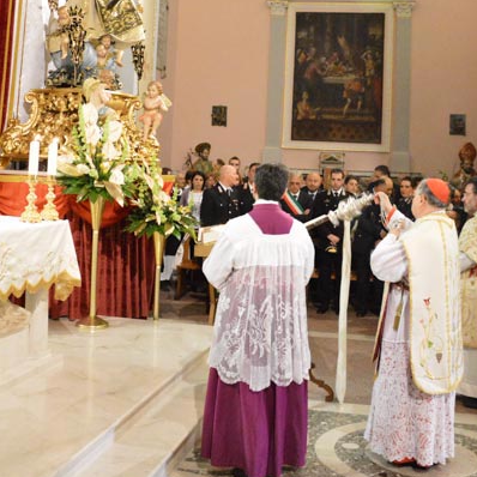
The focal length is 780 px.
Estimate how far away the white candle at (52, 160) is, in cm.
517.2
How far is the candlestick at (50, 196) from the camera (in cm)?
515.6
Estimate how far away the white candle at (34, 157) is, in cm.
500.8
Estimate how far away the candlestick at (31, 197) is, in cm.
489.1
